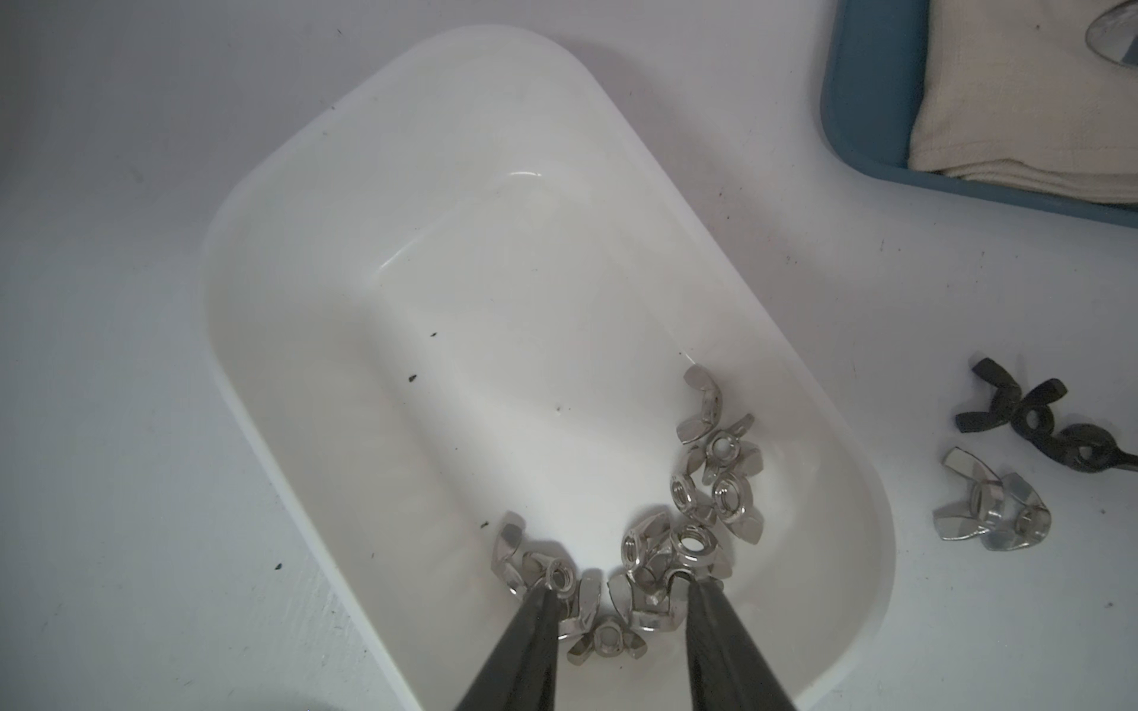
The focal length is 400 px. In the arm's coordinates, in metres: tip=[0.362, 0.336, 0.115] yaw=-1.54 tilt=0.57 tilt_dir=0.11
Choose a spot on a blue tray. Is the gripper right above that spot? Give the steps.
Blue tray: at (875, 70)
Where the gripper would land: (600, 504)
Gap right in the picture ≈ 0.133 m
Gap up in the picture ≈ 0.196 m
Picture right, in the arm's axes = (cos(yaw), sin(yaw)) = (cos(-1.54), sin(-1.54)) = (0.031, -1.000)
Picture up, in the arm's axes = (-sin(yaw), cos(yaw)) = (1.000, 0.031)
Move = gap right × picture right + gap up × picture up = 0.133 × (0.031, -1.000) + 0.196 × (1.000, 0.031) = (0.200, -0.127) m
New position = tip + move = (0.362, 0.336) + (0.200, -0.127) = (0.562, 0.209) m
Distance to move = √(0.200² + (-0.127)²) = 0.237 m
Lined up (within 0.02 m)? 0.237 ≥ 0.02, so no
